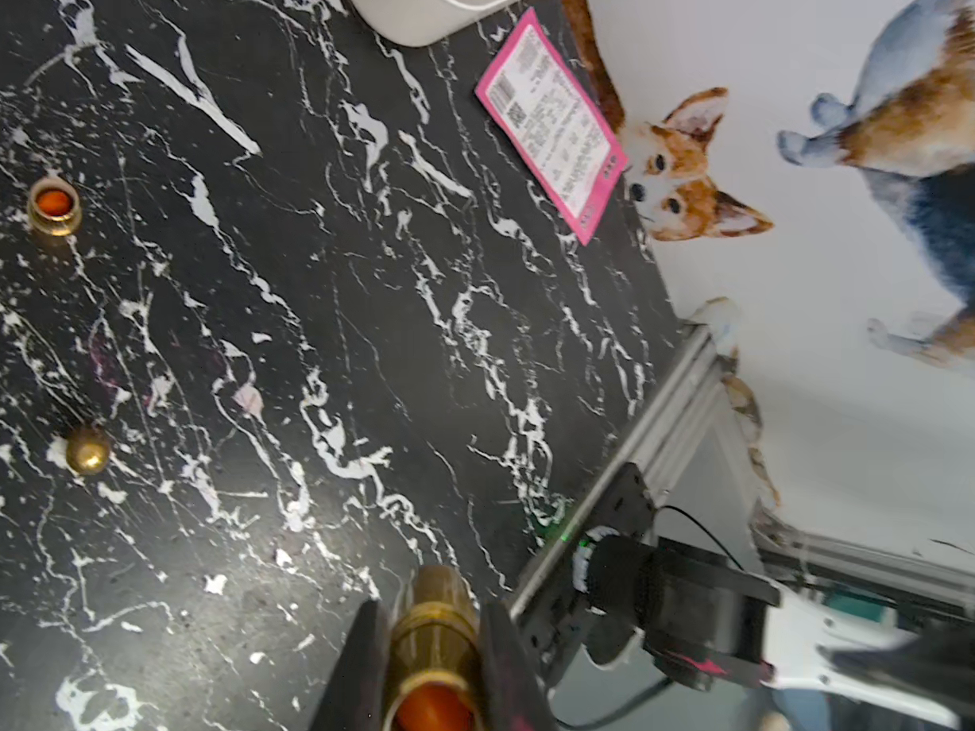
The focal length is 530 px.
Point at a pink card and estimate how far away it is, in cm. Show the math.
Position in the image: (555, 122)
Opposite edges: (501, 48), (606, 207)
Span in pixels = sqrt((606 - 501)^2 + (207 - 48)^2) = 191 px
Physical span: about 17.0 cm
Distance = focal length * physical span / span in pixels = 530 * 17.0 / 191 = 47.2 cm
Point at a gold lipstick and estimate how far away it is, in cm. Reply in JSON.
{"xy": [435, 656], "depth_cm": 9.4}
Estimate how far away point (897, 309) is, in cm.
48.7
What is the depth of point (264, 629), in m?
0.32
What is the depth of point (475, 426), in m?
0.42
